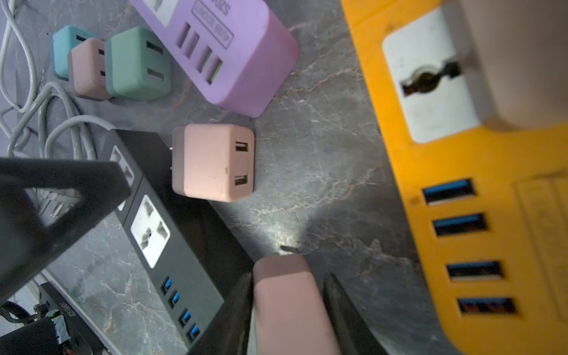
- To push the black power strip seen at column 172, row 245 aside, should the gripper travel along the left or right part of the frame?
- Left.
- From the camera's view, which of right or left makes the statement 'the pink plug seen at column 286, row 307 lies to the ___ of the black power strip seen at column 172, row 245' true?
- Right.
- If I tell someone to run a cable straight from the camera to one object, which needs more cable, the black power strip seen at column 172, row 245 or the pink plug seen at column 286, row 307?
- The black power strip.
